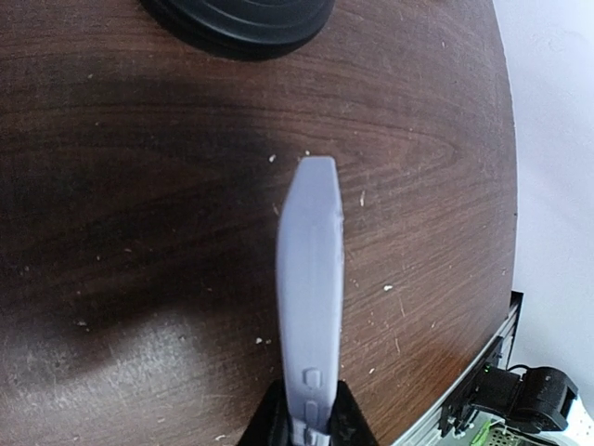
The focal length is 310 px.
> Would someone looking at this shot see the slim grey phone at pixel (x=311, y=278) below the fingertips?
no
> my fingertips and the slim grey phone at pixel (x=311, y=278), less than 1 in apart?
no
